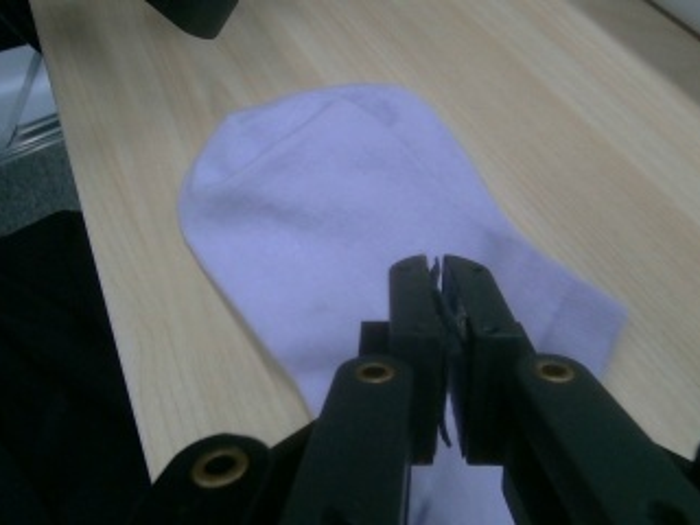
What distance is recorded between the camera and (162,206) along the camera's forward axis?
0.184 metres

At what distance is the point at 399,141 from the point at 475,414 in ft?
0.453

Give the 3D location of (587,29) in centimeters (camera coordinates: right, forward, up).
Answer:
(11.1, 21.2, 10.9)

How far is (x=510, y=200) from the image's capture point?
0.169 m

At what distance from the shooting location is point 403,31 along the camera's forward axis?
0.223 meters

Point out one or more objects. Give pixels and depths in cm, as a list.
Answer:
- lilac sock (366, 219): 17.1 cm

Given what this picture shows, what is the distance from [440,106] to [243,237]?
0.318ft

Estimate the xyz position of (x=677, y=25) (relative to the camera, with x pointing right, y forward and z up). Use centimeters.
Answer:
(15.2, 20.7, 11.0)

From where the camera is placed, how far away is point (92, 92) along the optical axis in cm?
22.0

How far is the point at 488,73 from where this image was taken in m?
0.203

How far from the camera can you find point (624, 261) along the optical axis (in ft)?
0.497

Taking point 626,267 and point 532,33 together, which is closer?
point 626,267

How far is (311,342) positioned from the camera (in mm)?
150

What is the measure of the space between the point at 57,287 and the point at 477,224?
0.824 ft

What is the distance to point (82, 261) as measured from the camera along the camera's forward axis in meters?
0.307

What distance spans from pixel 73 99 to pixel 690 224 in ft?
0.837

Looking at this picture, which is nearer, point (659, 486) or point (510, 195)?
point (659, 486)

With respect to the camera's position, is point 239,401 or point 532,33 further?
point 532,33
